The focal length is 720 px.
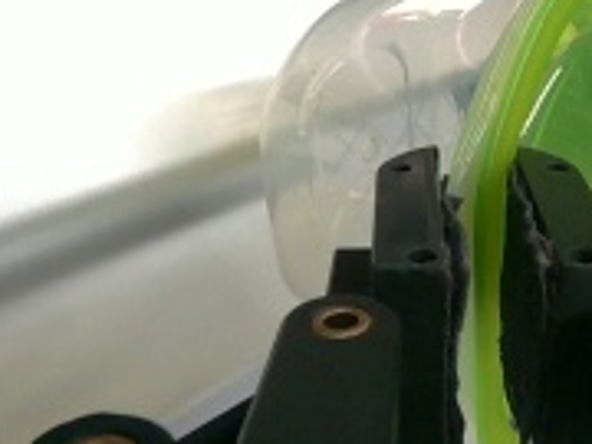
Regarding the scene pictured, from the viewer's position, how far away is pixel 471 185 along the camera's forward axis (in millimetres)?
105

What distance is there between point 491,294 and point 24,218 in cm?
29.8

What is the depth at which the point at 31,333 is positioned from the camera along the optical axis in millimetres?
328

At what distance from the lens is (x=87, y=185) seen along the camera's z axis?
0.383 m

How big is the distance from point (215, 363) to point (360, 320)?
286 millimetres

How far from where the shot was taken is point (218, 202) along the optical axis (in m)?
0.408

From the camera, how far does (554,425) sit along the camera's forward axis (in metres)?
0.079

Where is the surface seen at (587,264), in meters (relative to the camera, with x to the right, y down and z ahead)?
(0.032, 0.005, 0.074)

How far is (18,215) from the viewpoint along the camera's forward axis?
36.0 centimetres

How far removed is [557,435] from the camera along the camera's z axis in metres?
0.079

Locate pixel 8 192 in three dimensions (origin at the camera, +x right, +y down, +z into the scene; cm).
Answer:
(-13.5, -1.5, 36.5)

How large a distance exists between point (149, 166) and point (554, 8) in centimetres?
32.0

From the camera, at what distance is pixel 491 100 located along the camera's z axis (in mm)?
107

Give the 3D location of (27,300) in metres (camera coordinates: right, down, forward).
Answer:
(-0.115, 0.034, 0.336)

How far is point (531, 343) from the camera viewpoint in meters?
0.081
